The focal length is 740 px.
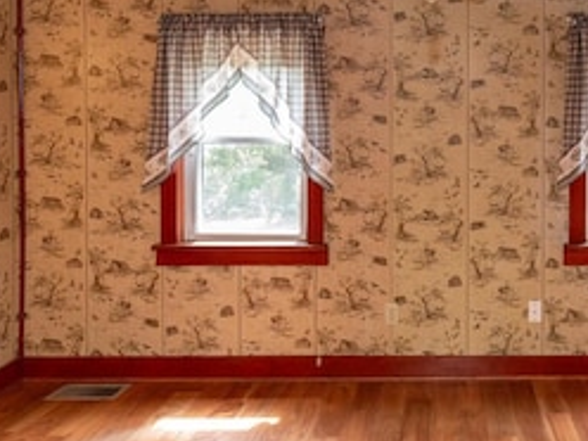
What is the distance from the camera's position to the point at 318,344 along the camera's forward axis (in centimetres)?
469

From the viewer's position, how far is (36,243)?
5.00 m

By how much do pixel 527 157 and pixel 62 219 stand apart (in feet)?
9.26

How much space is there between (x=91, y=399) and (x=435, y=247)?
6.90 feet

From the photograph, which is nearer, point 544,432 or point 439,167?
point 544,432

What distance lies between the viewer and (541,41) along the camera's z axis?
13.8 feet

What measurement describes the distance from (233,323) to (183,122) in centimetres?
125

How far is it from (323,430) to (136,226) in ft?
5.64

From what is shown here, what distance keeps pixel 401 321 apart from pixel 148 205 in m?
1.68

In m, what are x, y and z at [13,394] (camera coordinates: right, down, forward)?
(-1.53, 0.95, 4.88)

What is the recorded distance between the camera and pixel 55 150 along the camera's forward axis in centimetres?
488

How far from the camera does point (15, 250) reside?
4978mm

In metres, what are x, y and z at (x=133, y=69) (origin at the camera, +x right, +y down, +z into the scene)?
(-0.93, -0.92, 4.71)

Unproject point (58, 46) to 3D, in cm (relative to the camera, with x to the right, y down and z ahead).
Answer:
(-137, -107, 479)

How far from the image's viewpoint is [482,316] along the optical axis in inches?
176

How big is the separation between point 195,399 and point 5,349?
1199mm

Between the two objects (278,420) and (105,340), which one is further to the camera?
(105,340)

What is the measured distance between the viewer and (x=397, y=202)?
14.7 ft

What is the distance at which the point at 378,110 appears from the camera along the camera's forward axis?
175 inches

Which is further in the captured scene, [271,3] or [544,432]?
[271,3]

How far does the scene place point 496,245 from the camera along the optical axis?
14.4ft
